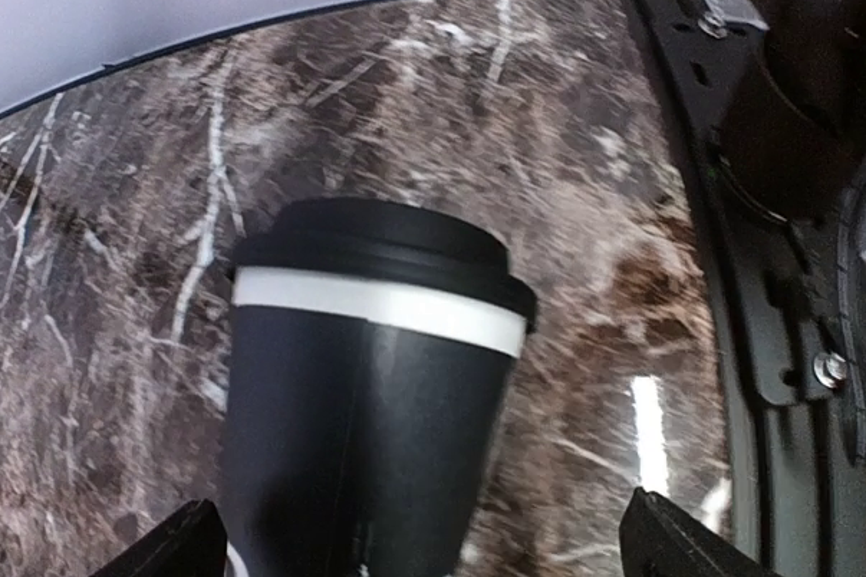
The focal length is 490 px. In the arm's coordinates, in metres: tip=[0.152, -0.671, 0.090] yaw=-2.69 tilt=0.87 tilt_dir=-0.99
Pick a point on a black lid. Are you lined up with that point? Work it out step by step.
Black lid: at (382, 243)
Going straight down, the gripper lands at: (456, 512)
Error right in the picture ≈ -0.006 m
Error up in the picture ≈ 0.057 m
Picture right, in the arm's axes = (cos(yaw), sin(yaw)) = (cos(-2.69), sin(-2.69)) = (-0.900, -0.436)
Picture up, in the arm's axes = (-sin(yaw), cos(yaw)) = (0.436, -0.900)
Move = error right * picture right + error up * picture up = -0.006 * (-0.900, -0.436) + 0.057 * (0.436, -0.900) = (0.030, -0.049) m
Goal = tip + move = (0.152, -0.671) + (0.030, -0.049) = (0.182, -0.720) m
Length of the move = sqrt(0.030^2 + (-0.049)^2) = 0.057 m
Lined up (within 0.02 m)? 0.057 >= 0.02, so no
